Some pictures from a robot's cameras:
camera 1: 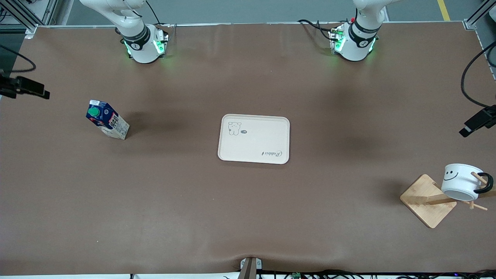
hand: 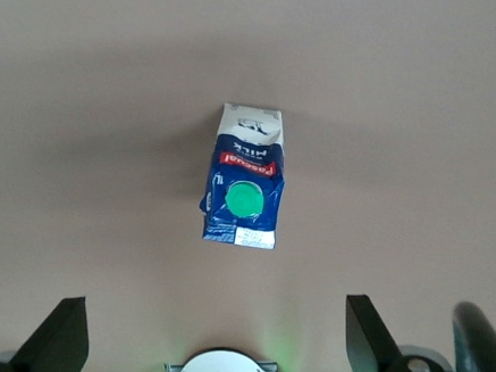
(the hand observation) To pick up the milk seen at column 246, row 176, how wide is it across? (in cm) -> About 7.1 centimetres.
